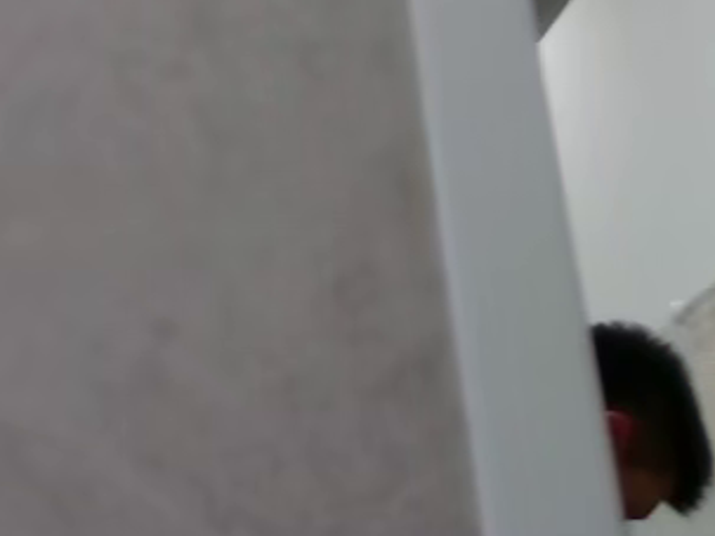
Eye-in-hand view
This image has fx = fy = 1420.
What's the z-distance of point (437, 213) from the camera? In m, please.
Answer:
It's 0.63 meters away.
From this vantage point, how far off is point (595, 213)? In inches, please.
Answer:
Maybe 214 inches.
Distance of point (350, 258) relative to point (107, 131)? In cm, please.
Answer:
Somewhere around 12 centimeters.
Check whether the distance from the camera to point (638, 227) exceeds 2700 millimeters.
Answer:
yes
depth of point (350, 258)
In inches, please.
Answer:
It's about 25 inches away.
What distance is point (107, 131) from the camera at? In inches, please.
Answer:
Point (107, 131) sits about 25 inches away.
